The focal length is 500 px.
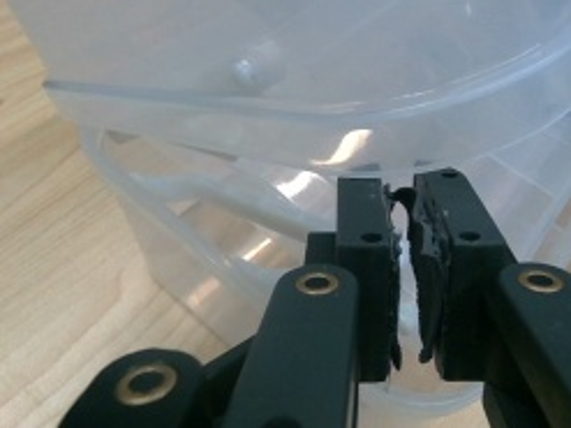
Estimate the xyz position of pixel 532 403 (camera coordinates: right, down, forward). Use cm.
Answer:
(3.6, 2.8, 6.8)

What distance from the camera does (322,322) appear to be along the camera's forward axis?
2.68 inches

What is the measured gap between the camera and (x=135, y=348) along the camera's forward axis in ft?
0.855

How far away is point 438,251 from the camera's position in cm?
8.7

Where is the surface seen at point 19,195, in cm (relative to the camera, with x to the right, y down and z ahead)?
(-15.1, -1.1, 31.2)

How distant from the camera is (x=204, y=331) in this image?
0.869 feet

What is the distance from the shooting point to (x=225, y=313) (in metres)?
0.245

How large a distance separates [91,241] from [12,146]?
9.0 centimetres

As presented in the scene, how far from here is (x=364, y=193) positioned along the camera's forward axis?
0.339 feet

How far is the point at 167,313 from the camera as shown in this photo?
0.889 feet

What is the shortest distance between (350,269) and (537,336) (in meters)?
0.033

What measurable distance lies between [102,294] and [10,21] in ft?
0.818

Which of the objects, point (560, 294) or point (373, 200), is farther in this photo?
point (373, 200)

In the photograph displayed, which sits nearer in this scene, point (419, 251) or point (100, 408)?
point (100, 408)

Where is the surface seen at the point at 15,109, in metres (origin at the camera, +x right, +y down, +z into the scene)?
(-0.173, -0.068, 0.352)

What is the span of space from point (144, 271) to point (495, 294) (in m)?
0.238

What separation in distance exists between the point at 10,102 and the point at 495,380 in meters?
0.362

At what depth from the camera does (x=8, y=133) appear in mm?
339

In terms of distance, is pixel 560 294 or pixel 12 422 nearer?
pixel 560 294

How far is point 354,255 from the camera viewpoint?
0.275ft

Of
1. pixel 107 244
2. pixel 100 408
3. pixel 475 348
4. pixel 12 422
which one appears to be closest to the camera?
pixel 100 408

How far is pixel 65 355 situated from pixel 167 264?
0.065 metres

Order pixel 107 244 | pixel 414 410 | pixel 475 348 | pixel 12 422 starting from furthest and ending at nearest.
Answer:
pixel 107 244
pixel 12 422
pixel 414 410
pixel 475 348
